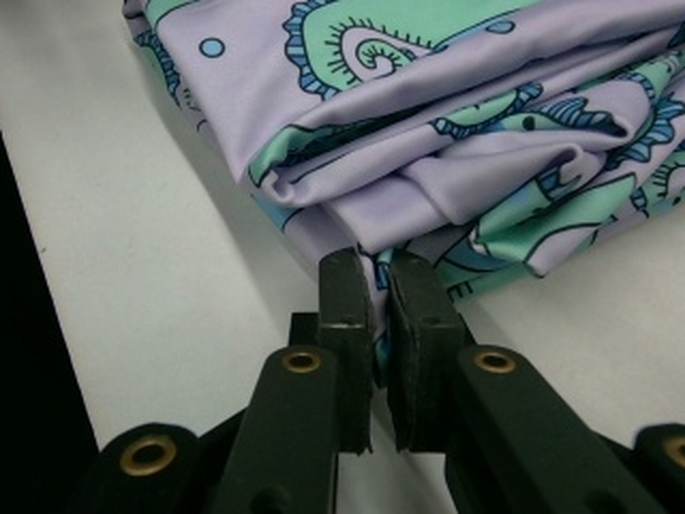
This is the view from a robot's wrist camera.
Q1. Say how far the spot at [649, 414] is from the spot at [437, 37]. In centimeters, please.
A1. They're about 11.3 centimeters apart.

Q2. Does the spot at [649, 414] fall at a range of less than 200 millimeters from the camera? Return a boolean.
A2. True

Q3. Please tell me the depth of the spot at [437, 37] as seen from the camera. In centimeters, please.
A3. I'd estimate 11.3 centimeters.

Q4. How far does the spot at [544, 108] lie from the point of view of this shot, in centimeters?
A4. I'd estimate 9.5 centimeters.

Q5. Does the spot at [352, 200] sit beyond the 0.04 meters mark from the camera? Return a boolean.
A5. True

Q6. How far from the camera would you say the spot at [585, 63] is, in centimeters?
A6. The spot at [585, 63] sits about 10.0 centimeters away.

